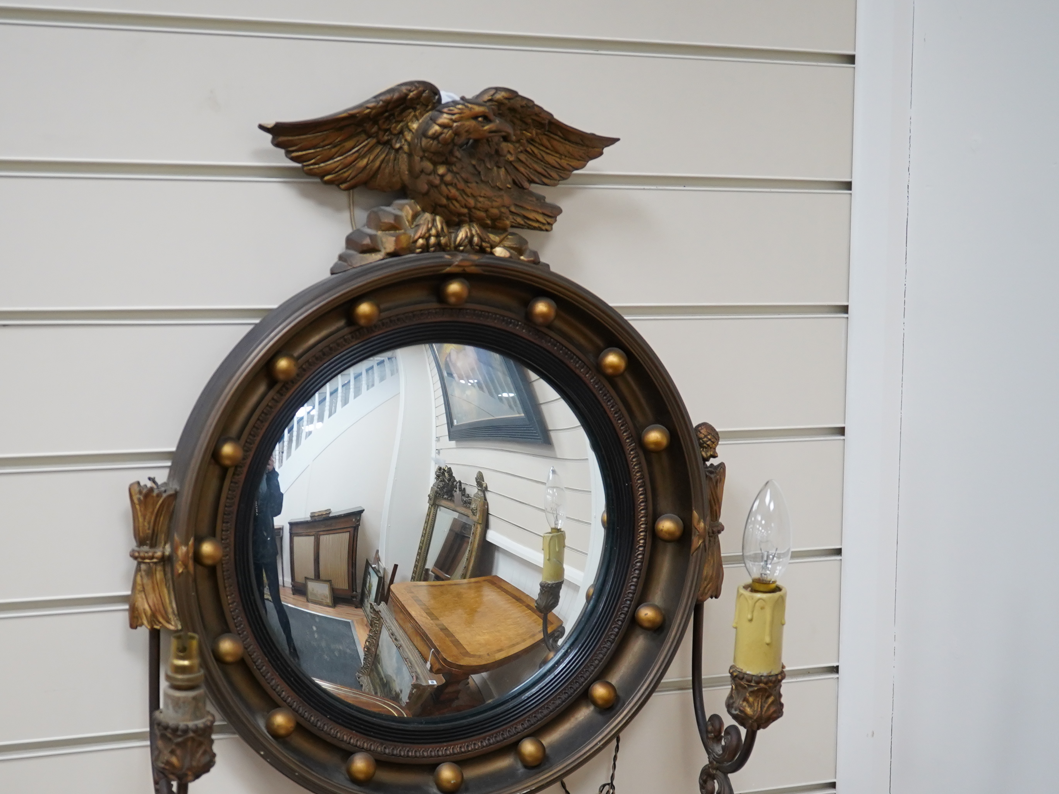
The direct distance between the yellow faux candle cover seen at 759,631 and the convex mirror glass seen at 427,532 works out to 23.9 cm.
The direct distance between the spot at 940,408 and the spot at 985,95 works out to 22.7 cm.
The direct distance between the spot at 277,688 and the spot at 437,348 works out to 26.6 cm.
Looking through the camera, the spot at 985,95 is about 84.0 cm away.
